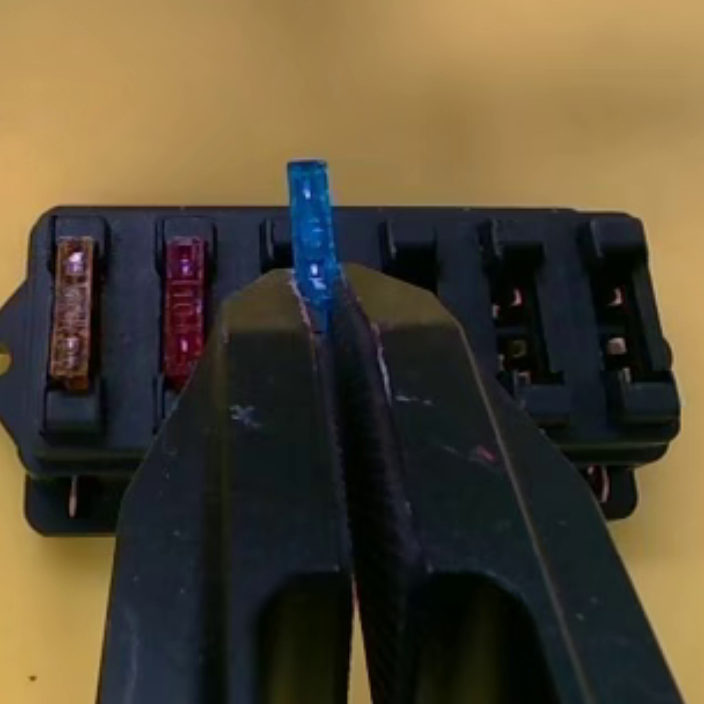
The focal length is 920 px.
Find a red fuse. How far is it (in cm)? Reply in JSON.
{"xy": [68, 367], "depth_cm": 11.8}
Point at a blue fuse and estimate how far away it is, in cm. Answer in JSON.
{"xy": [316, 262], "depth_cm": 9.7}
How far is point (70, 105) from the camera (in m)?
0.169
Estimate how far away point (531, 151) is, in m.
0.176
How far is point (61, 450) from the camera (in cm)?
11.9
